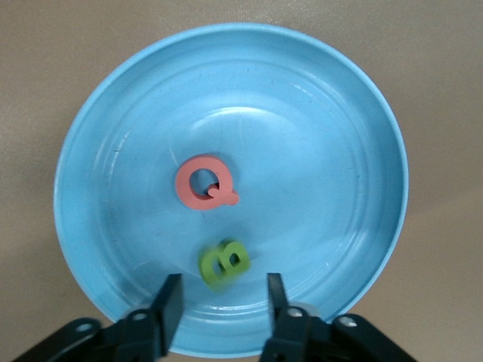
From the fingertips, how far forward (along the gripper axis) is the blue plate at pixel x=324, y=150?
Around 2.3 cm to go.
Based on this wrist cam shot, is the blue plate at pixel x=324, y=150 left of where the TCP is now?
nope
